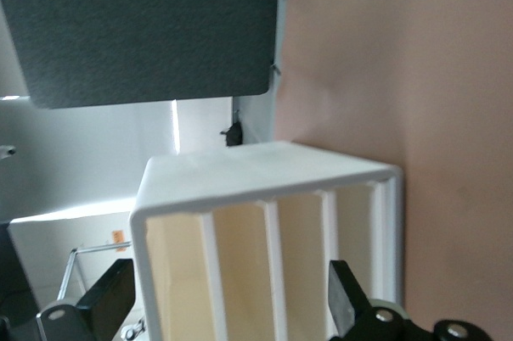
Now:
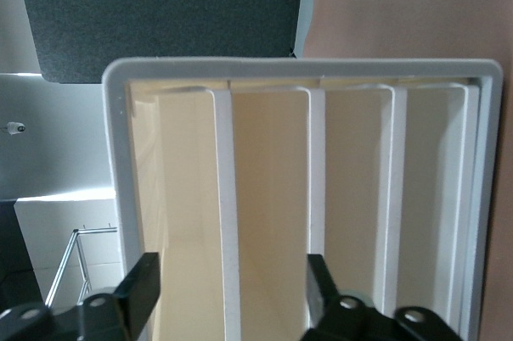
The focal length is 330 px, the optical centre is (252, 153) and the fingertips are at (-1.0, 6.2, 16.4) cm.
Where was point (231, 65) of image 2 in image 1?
[210, 200]
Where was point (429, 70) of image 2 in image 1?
[348, 180]
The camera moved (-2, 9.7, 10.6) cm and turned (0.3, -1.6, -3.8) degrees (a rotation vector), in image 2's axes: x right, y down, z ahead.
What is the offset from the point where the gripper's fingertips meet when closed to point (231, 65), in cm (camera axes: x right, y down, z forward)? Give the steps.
Match in image 1: (210, 200)
Lens distortion: small
Without the rotation = (210, 200) rotated by (-0.3, 1.6, 3.8) degrees = (216, 199)
Disparity in y = 199 - 65 = 134 px
Pixels from centre = 199 - 153 = 46 px
Depth = (focal length * move down - pixels from centre * move ahead) / disparity = (330 * 9.7 - 46 * 10.6) / 134 = (3201 - 487.6) / 134 = 2713.4 / 134 = 20.2 cm
Right of the camera = (x - centre x) * depth / focal length = (231 - 252) * 20.2 / 330 = -1.3 cm
Down from the camera = (y - centre y) * depth / focal length = (65 - 153) * 20.2 / 330 = -5.4 cm
Offset = (right, down, depth) - fingertips = (-1.3, -5.4, 20.2) - (-1.0, 6.2, 16.4) = (-0.3, -11.6, 3.8) cm
Would the fingertips close on that exact spot? no
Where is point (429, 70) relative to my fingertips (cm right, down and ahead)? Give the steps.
Match in image 1: (348, 180)
Lens distortion: small
Without the rotation = (348, 180) rotated by (-0.3, 1.6, 3.8) degrees = (356, 189)
Disparity in y = 189 - 70 = 119 px
Pixels from centre = 189 - 153 = 36 px
Depth = (focal length * move down - pixels from centre * move ahead) / disparity = (330 * 9.7 - 36 * 10.6) / 119 = (3201 - 381.6) / 119 = 2819.4 / 119 = 23.7 cm
Right of the camera = (x - centre x) * depth / focal length = (429 - 252) * 23.7 / 330 = 12.7 cm
Down from the camera = (y - centre y) * depth / focal length = (70 - 153) * 23.7 / 330 = -6.0 cm
Offset = (right, down, depth) - fingertips = (12.7, -6.0, 23.7) - (-1.0, 6.2, 16.4) = (13.7, -12.2, 7.3) cm
Would the fingertips close on that exact spot? no
